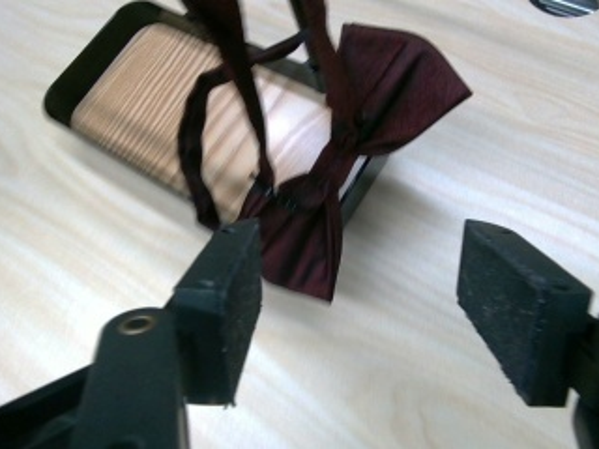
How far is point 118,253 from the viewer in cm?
24.7

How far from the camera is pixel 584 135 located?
0.684 feet

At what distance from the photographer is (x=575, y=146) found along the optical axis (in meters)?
0.208

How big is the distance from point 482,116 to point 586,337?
18.4 centimetres

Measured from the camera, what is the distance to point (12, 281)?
25.7 cm

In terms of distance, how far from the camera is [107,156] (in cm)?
27.2

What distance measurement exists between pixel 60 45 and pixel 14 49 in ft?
0.134

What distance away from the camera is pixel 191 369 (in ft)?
0.246

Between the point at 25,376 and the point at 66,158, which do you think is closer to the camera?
the point at 25,376

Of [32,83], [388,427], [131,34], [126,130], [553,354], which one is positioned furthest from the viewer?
[32,83]

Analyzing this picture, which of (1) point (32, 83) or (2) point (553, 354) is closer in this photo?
(2) point (553, 354)

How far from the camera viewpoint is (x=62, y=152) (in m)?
0.281

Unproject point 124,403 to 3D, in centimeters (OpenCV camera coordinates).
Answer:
(-2.2, 2.3, 5.4)

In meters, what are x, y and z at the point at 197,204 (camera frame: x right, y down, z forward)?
(-0.058, -0.011, 0.238)

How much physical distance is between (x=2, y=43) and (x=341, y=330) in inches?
13.47

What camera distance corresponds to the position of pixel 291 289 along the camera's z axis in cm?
19.7

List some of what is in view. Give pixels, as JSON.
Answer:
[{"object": "dark red bow tie", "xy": [350, 120]}]

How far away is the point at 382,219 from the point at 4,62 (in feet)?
1.028
